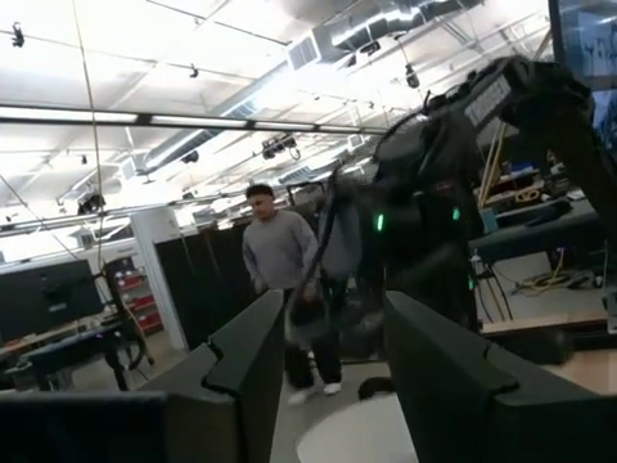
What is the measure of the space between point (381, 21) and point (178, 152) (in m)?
2.738

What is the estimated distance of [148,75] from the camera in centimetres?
371.2

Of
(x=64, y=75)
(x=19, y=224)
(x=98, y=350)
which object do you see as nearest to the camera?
(x=98, y=350)

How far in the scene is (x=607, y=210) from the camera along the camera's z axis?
54.2 cm

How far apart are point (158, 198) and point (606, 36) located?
15.907ft

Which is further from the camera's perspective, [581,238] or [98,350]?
[98,350]

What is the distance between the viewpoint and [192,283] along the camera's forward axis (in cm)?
474.4

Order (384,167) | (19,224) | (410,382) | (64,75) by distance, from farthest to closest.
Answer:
(19,224) → (64,75) → (384,167) → (410,382)

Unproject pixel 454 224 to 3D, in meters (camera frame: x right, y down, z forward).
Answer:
(0.118, -0.006, 0.341)

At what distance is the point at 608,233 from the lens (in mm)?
562

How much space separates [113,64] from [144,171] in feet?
5.920

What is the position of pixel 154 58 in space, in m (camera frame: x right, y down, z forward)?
(-1.329, -1.492, 3.549)

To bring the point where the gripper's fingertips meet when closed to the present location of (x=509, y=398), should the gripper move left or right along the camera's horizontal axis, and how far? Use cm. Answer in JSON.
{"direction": "right", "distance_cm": 2.0}

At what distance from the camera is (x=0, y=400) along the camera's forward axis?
34 millimetres

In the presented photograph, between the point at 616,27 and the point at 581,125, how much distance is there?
2.613 feet

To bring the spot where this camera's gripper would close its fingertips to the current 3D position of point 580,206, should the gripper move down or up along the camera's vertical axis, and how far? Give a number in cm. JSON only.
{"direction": "up", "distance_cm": 7.5}

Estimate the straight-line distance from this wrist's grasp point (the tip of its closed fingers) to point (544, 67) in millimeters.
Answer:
486

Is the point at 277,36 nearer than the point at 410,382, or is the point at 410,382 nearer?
the point at 410,382

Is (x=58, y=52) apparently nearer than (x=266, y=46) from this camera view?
Yes

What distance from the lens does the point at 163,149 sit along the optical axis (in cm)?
493.3

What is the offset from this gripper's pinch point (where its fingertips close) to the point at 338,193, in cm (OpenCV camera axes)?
(1.6, -4.9, 21.4)

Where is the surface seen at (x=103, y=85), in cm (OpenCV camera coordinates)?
(-182.4, -129.6, 363.4)

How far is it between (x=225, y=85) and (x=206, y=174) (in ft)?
4.406

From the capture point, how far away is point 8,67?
3096 millimetres

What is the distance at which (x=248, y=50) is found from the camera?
12.547 ft

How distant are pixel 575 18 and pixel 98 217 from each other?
16.695 ft

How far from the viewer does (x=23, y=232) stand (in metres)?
4.607
